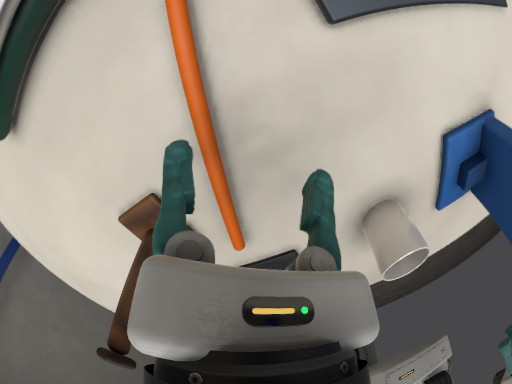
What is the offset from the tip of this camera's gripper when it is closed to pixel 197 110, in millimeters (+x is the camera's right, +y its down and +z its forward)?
(-42, -46, 13)

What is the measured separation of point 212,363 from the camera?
0.029 meters

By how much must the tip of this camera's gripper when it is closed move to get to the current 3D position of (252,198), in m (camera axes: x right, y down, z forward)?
(-0.001, 0.022, 0.088)

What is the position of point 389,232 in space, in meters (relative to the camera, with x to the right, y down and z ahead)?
(0.149, 0.045, 0.181)

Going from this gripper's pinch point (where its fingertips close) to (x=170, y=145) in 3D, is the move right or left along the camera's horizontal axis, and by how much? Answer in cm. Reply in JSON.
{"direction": "left", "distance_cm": 4.4}

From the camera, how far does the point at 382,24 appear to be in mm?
96

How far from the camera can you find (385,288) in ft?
8.604

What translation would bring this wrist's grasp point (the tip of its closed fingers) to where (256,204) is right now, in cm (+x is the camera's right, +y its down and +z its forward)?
(0.3, 2.9, 9.3)

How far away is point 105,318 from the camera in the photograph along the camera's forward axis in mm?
2993

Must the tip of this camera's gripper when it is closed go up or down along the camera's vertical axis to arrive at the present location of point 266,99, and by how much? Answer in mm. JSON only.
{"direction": "up", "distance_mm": 59}

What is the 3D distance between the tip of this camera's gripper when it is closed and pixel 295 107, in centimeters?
7.0

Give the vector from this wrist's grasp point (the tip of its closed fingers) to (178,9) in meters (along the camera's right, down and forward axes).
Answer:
(-0.051, -0.110, -0.036)

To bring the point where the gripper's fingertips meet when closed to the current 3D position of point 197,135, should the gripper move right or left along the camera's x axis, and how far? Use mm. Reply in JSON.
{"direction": "left", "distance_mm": 45}

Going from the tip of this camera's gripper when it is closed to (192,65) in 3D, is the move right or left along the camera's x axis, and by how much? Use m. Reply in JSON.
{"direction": "left", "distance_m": 0.043}

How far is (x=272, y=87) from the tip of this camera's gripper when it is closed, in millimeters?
71

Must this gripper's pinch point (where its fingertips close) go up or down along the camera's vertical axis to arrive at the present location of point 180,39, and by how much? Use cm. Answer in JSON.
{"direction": "up", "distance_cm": 9.0}

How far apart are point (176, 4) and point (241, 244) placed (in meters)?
0.251

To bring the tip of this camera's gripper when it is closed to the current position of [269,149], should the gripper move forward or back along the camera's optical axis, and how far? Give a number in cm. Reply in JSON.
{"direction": "forward", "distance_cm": 5.2}
